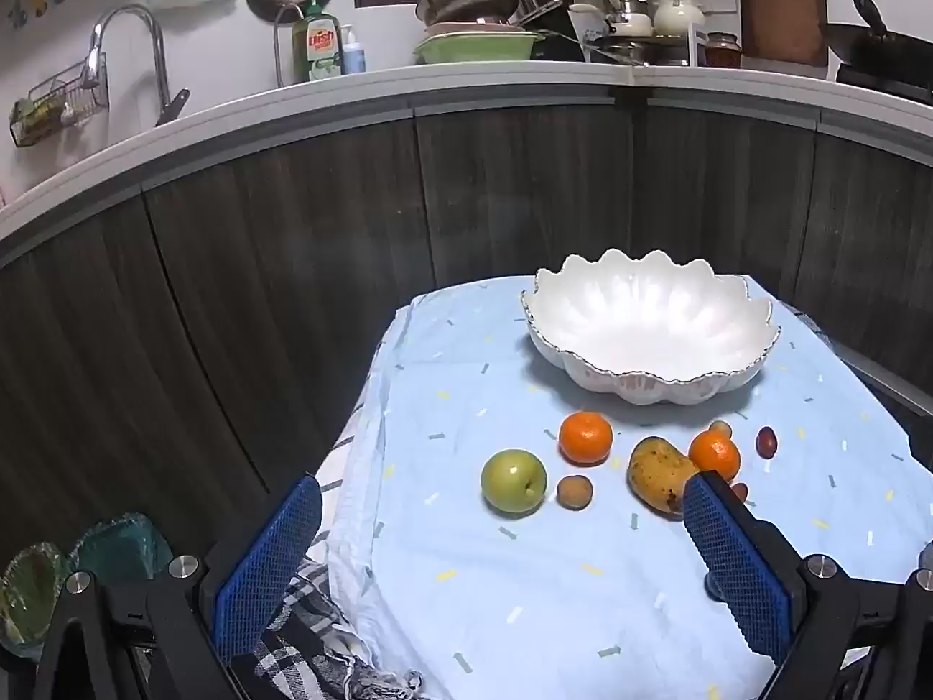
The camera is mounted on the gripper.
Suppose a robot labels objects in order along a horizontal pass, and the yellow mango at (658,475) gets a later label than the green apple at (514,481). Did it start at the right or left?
left
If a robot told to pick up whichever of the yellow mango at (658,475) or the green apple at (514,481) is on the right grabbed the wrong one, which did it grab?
the green apple
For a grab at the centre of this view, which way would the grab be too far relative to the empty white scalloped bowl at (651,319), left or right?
left
